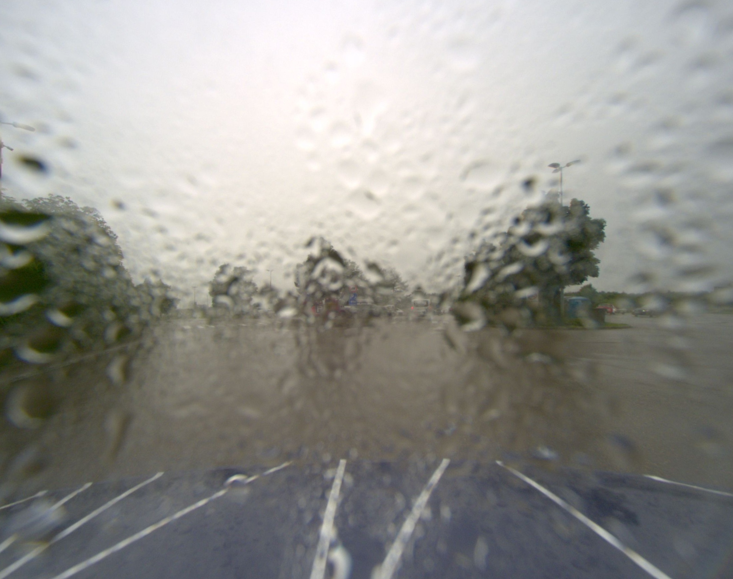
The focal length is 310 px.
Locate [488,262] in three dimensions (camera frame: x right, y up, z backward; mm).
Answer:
(10573, 2291, -27849)

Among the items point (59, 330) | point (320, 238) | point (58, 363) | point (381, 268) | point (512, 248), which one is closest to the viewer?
point (58, 363)

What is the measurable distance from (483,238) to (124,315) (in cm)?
2729

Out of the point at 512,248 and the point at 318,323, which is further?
the point at 318,323

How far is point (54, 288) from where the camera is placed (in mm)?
9388

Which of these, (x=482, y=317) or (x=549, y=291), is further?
(x=482, y=317)

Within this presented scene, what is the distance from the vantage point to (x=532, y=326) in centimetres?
1688

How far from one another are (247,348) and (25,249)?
9366 millimetres

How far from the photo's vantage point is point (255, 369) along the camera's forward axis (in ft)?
25.2

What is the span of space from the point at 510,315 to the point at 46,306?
79.4ft

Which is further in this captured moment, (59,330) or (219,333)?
(219,333)

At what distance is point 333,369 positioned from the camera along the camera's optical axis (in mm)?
7593

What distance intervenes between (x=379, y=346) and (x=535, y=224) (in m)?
12.3

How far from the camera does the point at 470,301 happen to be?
22.5m

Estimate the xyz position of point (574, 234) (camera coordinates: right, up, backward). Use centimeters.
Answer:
(1035, 271, -1633)

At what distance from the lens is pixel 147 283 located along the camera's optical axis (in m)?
45.6

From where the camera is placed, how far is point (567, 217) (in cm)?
1689

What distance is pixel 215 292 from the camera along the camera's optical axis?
152ft

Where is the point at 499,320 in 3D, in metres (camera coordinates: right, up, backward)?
(8.13, -1.95, -19.40)

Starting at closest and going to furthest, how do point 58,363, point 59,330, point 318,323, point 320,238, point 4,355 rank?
point 4,355, point 58,363, point 59,330, point 318,323, point 320,238

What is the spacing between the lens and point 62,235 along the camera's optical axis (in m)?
18.2

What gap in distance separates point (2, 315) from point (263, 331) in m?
11.7

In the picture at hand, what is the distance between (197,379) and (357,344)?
265 inches
